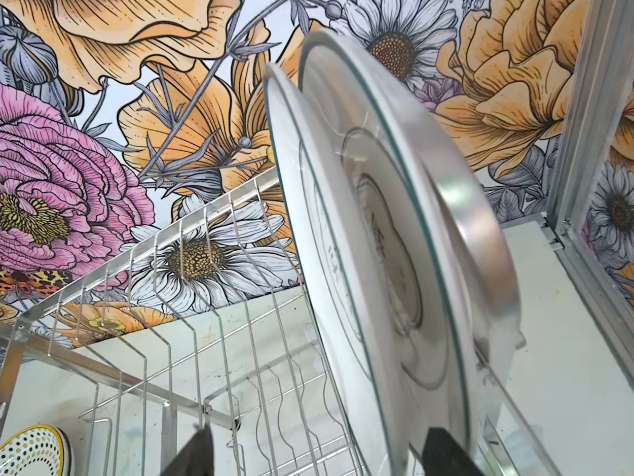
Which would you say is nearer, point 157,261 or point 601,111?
point 601,111

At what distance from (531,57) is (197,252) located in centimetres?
50.3

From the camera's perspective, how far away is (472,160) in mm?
465

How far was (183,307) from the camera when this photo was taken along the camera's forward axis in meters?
0.659

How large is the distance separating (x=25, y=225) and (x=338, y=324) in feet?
1.667

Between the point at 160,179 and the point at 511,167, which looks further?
the point at 511,167

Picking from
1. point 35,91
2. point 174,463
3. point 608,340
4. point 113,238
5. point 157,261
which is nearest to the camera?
point 174,463

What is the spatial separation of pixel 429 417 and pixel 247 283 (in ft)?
1.699

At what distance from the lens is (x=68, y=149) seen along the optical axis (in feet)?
1.339

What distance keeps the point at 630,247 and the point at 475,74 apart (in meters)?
0.284

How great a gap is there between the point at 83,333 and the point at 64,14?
1.968ft

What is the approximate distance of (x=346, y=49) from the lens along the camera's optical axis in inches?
4.23

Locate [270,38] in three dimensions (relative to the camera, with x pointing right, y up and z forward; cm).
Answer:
(-4.5, 18.1, 34.0)

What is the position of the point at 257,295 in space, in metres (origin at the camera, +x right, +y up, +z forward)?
(-0.116, -0.105, 0.657)

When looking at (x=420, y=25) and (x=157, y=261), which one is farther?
(x=157, y=261)

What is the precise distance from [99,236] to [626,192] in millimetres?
703

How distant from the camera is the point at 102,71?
35.0cm

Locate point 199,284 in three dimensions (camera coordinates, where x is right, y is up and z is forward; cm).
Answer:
(-21.2, -8.0, 61.2)

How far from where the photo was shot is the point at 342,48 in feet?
0.357

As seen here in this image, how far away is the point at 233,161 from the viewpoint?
1.424 ft

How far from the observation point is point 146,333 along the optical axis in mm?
690

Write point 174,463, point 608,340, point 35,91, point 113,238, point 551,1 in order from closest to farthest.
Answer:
point 174,463 < point 551,1 < point 35,91 < point 608,340 < point 113,238

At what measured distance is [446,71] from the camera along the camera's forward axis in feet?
1.236
